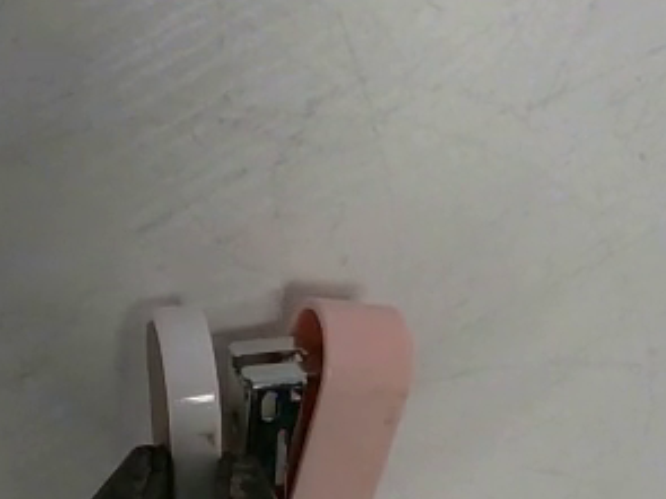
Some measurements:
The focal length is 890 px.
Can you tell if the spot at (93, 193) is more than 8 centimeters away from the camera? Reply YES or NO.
YES
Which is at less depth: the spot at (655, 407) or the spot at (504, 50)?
spot at (504, 50)
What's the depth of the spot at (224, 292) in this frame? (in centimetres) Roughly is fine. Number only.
16
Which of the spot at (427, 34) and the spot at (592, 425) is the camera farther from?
spot at (592, 425)
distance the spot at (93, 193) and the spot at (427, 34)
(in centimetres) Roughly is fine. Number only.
6
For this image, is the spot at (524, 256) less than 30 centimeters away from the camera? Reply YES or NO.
YES
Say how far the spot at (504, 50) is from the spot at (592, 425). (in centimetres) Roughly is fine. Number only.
10
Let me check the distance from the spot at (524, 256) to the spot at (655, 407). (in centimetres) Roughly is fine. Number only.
7
